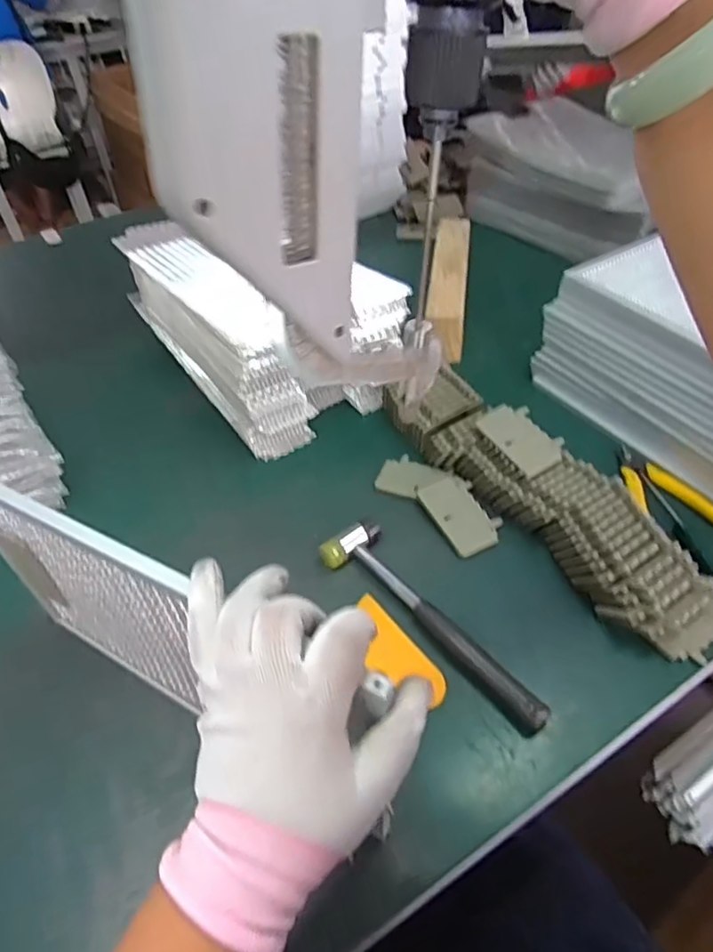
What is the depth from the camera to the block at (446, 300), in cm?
86.1
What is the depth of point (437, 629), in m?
0.514
